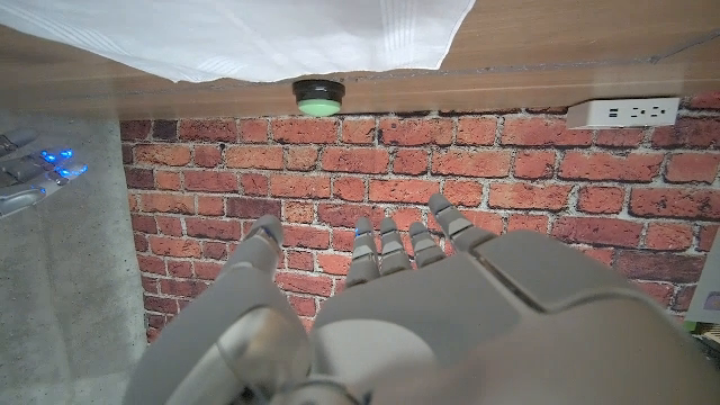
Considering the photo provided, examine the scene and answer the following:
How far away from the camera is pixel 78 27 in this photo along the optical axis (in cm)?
22.9

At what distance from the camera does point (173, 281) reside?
85.6 centimetres

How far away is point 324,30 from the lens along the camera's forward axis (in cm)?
23.2

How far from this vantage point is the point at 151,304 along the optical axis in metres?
0.90

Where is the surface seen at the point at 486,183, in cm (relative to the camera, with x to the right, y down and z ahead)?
(32.4, -5.5, 61.5)

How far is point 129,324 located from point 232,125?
0.81 m

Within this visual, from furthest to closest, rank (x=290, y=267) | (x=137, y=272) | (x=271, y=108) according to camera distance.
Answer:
(x=137, y=272) → (x=290, y=267) → (x=271, y=108)

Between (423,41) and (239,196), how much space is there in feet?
2.16

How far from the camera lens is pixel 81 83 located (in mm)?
408

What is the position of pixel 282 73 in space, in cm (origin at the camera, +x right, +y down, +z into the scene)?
(-9.8, -16.9, 34.3)

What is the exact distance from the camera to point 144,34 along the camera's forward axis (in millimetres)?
242

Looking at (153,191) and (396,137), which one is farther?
(153,191)

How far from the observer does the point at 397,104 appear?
53.0 cm

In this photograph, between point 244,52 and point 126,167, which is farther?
point 126,167

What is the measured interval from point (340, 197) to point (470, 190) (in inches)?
13.19

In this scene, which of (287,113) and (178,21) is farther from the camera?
(287,113)

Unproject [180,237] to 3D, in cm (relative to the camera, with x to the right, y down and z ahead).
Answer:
(-56.5, 8.8, 81.5)

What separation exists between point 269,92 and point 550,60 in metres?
0.42

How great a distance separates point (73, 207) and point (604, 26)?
120.5cm

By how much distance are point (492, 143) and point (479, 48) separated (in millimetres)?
380

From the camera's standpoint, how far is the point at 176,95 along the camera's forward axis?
48.0 centimetres

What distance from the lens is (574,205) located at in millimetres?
588

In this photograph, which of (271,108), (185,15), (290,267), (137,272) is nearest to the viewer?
(185,15)
